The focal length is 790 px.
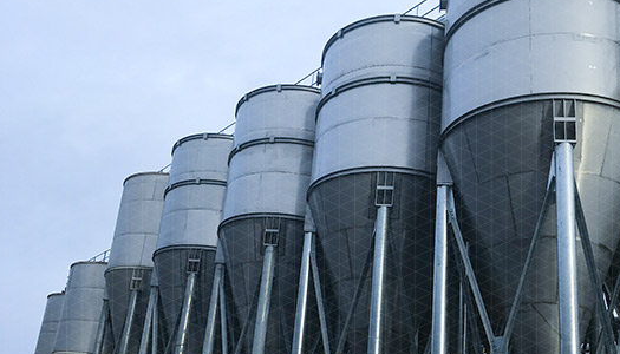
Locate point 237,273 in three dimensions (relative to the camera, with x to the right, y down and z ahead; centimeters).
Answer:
(-200, 268, 2186)

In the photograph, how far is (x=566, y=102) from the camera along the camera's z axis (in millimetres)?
13740

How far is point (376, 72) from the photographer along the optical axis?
61.4 ft

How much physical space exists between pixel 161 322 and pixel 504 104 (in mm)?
16134

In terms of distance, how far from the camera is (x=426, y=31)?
19.1 meters

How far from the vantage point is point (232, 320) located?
906 inches

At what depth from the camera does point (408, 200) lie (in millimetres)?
17261

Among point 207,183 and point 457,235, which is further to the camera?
point 207,183

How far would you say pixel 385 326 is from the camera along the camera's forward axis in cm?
1702

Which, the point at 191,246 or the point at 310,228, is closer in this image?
the point at 310,228

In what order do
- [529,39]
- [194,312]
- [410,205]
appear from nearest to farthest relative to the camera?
[529,39] < [410,205] < [194,312]

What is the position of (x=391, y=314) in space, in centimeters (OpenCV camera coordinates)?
(177, 300, 1711)

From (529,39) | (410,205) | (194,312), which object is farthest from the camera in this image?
(194,312)

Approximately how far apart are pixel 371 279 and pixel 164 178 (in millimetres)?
15898

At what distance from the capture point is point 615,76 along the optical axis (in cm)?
1420

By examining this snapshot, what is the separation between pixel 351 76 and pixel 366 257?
452 centimetres

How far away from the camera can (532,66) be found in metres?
14.2

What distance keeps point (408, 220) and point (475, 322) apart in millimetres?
2868

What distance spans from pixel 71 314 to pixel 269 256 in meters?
18.0

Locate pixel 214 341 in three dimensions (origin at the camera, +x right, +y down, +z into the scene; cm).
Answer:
(-275, 474, 2257)

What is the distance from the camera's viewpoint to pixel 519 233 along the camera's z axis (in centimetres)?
1407

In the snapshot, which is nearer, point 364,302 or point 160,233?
point 364,302

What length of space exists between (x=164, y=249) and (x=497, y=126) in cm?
1446
